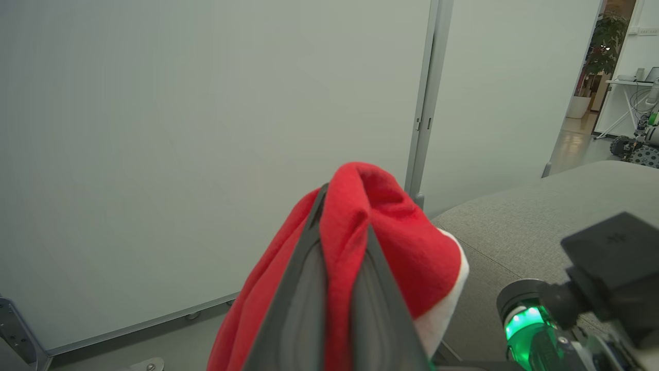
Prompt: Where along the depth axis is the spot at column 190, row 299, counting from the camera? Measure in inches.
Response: 23.2 inches.

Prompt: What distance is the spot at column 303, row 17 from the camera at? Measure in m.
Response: 0.486 metres.

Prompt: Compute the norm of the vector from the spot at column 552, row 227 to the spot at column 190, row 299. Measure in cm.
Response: 78.8 centimetres.

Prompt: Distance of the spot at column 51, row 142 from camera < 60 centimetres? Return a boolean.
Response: True

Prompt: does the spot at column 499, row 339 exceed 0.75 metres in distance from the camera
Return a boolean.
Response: False

